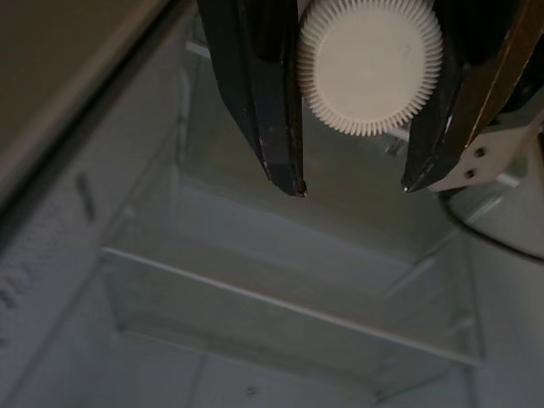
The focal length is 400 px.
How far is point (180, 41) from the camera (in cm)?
38.3
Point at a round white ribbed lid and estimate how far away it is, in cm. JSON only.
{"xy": [371, 44], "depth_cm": 7.4}
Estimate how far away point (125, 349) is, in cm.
55.7
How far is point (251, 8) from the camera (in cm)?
6.3
